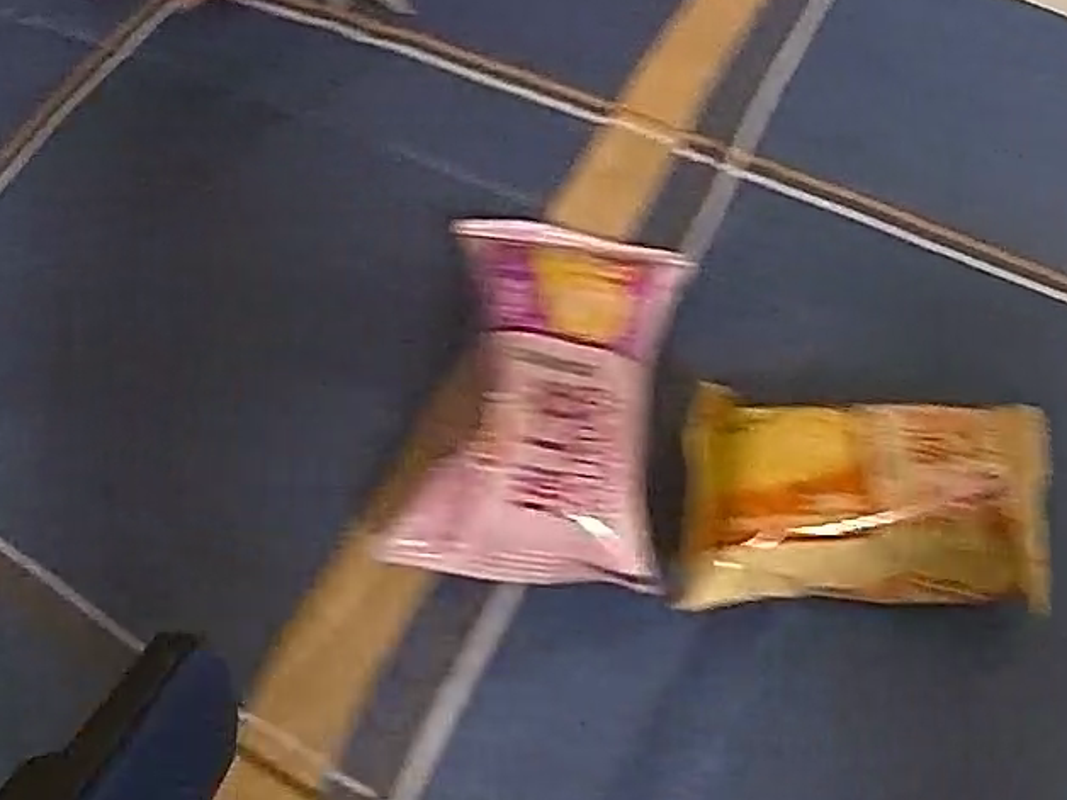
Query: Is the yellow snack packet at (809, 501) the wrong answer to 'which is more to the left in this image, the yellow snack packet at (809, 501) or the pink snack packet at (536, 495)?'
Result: yes
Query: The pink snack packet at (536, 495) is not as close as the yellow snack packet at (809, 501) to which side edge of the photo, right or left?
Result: right
